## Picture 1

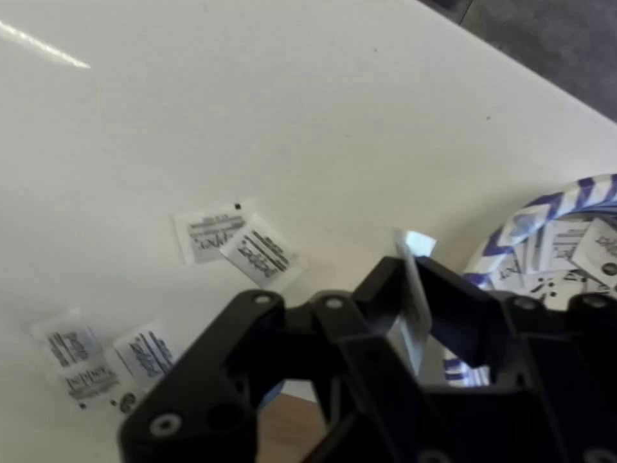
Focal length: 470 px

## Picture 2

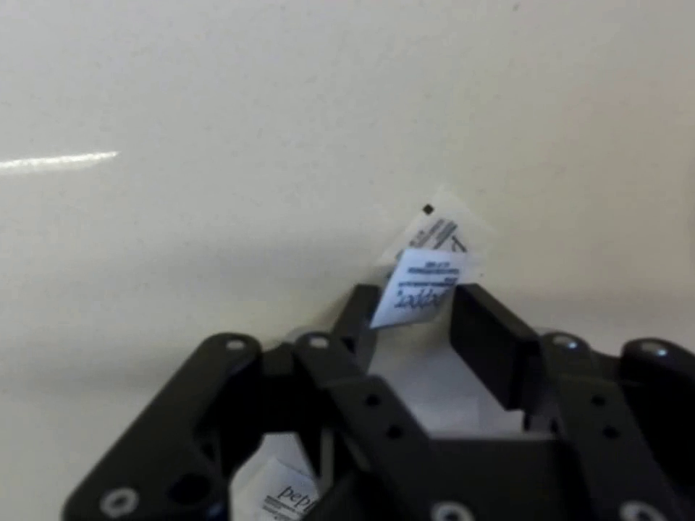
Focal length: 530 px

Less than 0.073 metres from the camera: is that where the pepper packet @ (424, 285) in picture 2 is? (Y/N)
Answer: N
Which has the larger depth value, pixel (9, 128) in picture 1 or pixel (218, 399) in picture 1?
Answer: Pixel (9, 128) in picture 1 is more distant.
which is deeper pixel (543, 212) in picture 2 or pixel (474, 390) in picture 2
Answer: Pixel (543, 212) in picture 2 sits farther back.
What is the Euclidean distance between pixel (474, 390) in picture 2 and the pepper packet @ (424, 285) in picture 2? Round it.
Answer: 0.04 metres or so.
